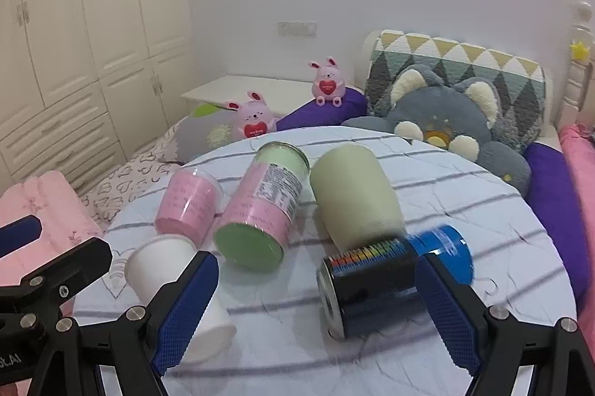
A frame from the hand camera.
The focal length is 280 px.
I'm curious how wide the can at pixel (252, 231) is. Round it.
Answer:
approximately 6 centimetres
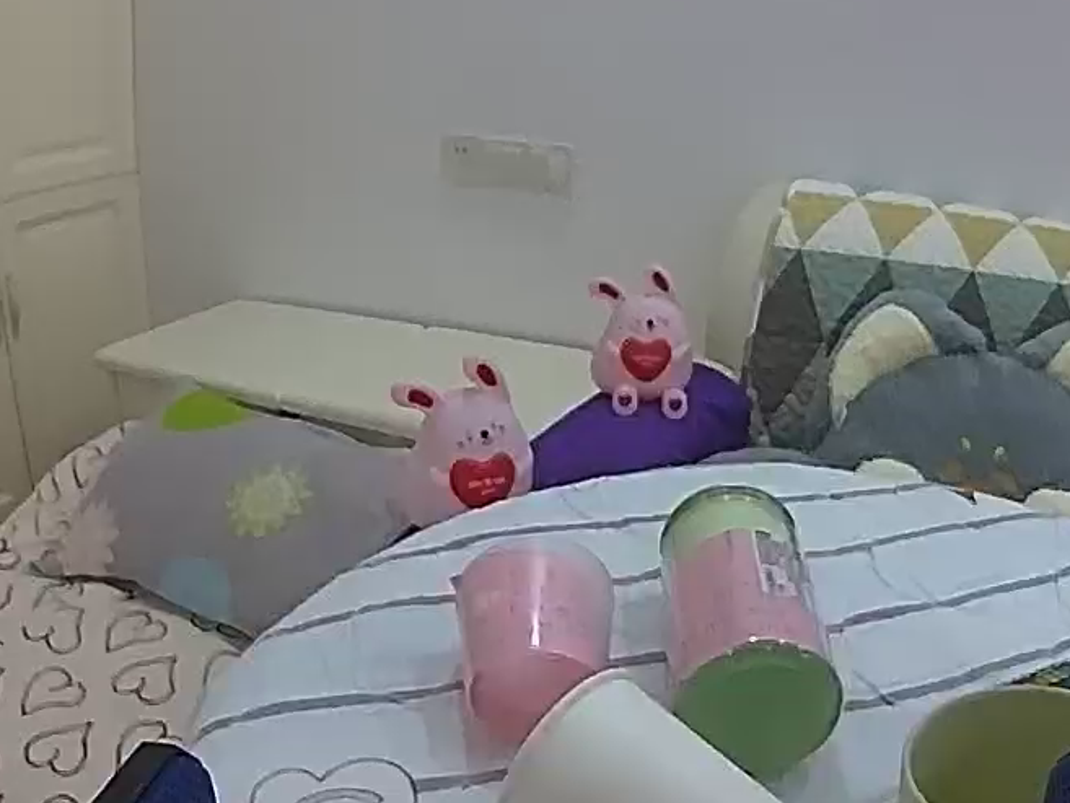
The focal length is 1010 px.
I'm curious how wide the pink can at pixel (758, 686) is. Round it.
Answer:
approximately 6 centimetres
